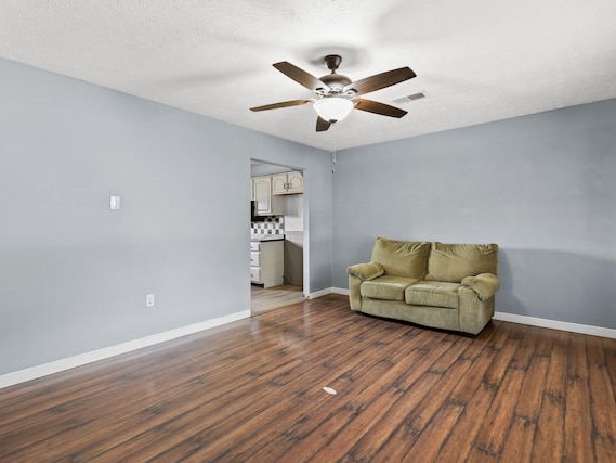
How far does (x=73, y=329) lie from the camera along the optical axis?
2.81m

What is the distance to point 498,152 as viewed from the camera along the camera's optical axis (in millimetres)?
4129

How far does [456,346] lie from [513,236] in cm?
170

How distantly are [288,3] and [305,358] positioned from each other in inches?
106

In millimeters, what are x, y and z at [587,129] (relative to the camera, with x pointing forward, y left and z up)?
(3570, -3046, 1110)

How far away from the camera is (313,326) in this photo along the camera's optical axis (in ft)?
12.7

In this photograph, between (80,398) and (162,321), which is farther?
(162,321)

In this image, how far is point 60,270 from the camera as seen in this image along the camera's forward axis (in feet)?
9.00

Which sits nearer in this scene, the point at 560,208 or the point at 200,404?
the point at 200,404

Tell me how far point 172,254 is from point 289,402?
2054 millimetres

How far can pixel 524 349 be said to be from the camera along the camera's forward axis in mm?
3185

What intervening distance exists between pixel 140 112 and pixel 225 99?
86 cm

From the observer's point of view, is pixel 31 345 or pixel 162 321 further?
pixel 162 321

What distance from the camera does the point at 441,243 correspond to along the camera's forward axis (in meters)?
4.50

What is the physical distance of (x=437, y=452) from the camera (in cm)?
177

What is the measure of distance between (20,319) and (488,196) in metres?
5.00

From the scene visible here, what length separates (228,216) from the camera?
13.3ft

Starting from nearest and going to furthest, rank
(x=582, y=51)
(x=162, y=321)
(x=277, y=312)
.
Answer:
(x=582, y=51) → (x=162, y=321) → (x=277, y=312)

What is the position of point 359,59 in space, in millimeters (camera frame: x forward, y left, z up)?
(2528, -402, 1331)

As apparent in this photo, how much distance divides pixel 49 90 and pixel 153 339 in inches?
95.5

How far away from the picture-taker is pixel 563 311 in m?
3.74

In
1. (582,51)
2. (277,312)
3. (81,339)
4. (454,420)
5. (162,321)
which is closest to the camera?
(454,420)

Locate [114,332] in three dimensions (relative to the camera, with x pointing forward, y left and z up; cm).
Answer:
(307, 182, -95)
